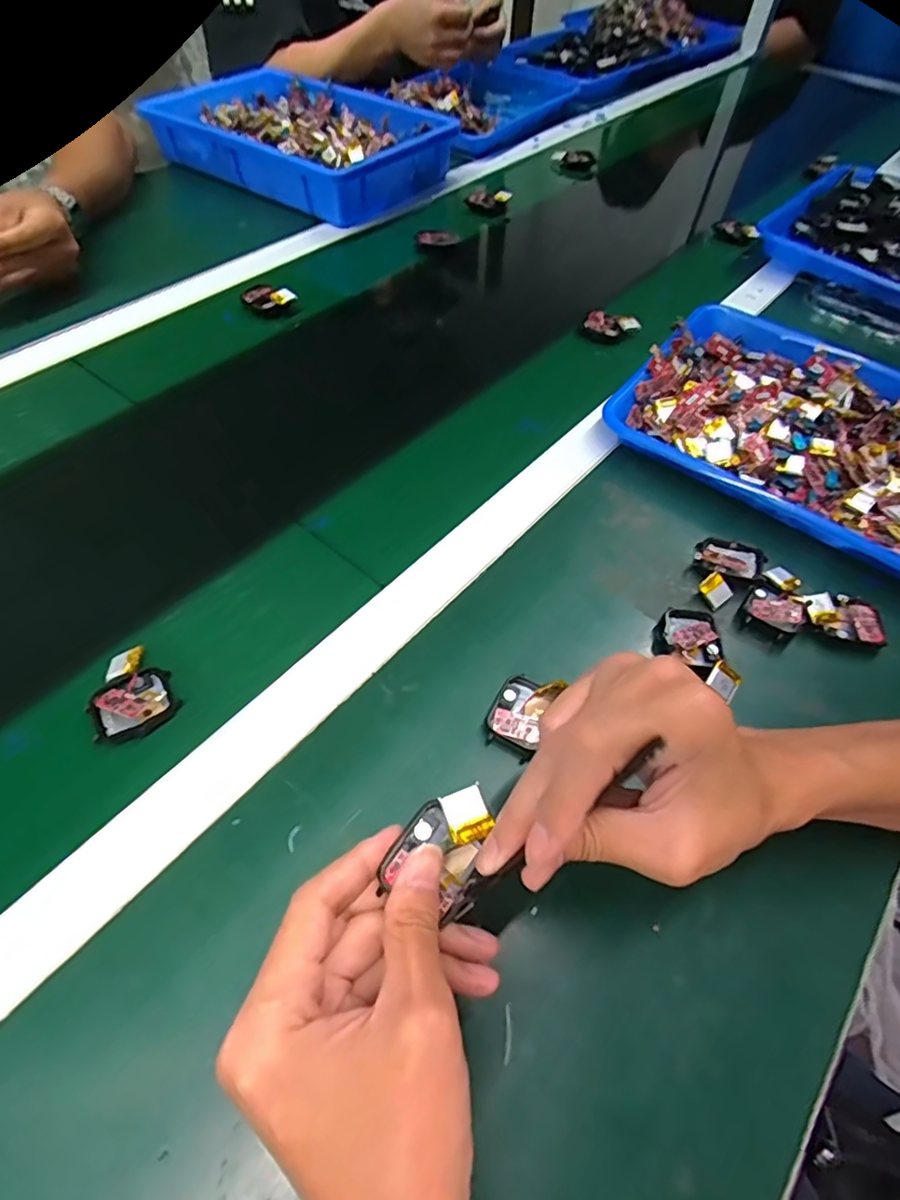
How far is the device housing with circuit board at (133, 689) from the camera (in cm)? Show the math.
Edge pixels: (86, 711), (170, 680)
Physical size ≈ 5.4 cm
Size in pixels = √((170 - 86)² + (711 - 680)²) = 90 px
Focal length ≈ 580 px
Depth = focal length · physical size / size in pixels = 580 · 5.4 / 90 = 34.8 cm
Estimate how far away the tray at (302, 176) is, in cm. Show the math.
Edge pixels: (141, 100), (429, 190)
Physical size ≈ 42.1 cm
Size in pixels = √((429 - 141)² + (190 - 100)²) = 302 px
Depth = focal length · physical size / size in pixels = 580 · 42.1 / 302 = 80.9 cm
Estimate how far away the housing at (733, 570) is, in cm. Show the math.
Edge pixels: (699, 596), (761, 550)
Physical size ≈ 5.7 cm
Size in pixels = √((761 - 699)² + (596 - 550)²) = 77 px
Depth = focal length · physical size / size in pixels = 580 · 5.7 / 77 = 42.9 cm
